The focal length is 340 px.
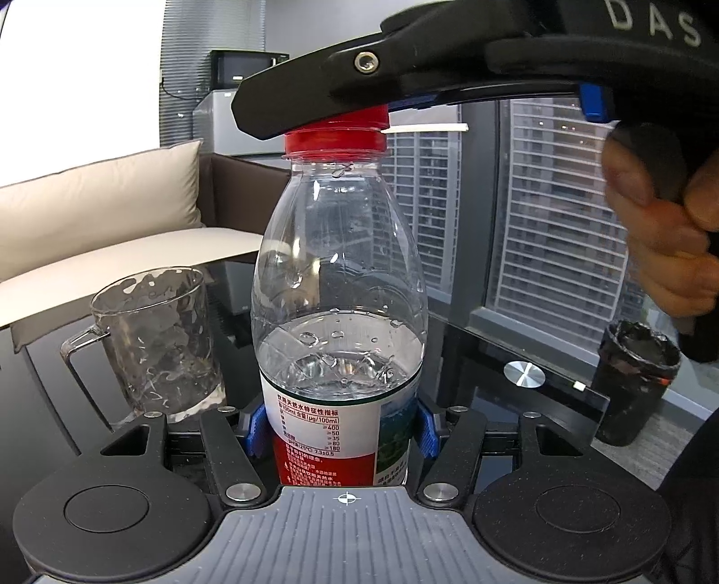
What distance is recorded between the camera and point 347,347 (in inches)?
3.77

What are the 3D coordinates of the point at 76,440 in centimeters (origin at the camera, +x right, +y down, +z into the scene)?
(-20.2, 9.4, 17.9)

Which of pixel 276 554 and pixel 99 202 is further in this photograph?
pixel 99 202

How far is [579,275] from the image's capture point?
0.982 meters

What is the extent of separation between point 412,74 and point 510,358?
284 millimetres

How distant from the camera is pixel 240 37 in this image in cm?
161.7

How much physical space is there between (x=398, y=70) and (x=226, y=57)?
190.5 cm

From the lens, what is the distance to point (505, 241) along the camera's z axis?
119.1cm

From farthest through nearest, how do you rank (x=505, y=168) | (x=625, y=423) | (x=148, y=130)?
(x=148, y=130)
(x=505, y=168)
(x=625, y=423)

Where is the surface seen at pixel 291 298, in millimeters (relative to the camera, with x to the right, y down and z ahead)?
(-16, -5, 98)

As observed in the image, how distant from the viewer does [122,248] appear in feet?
3.100

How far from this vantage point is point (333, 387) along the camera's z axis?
0.097m

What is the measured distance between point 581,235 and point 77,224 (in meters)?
1.792

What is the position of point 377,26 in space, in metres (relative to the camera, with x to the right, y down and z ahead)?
(0.133, -1.247, 1.051)

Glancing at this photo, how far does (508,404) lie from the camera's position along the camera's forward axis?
9.25 inches

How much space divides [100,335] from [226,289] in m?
0.307

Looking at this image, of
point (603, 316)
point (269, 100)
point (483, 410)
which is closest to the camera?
point (269, 100)

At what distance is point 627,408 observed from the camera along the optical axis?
0.638 meters

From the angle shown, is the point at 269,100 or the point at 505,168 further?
the point at 505,168

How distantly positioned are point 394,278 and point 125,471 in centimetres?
8.9

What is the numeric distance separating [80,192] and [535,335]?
179.7cm

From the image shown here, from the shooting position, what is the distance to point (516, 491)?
55mm

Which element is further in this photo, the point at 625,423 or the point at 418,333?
the point at 625,423
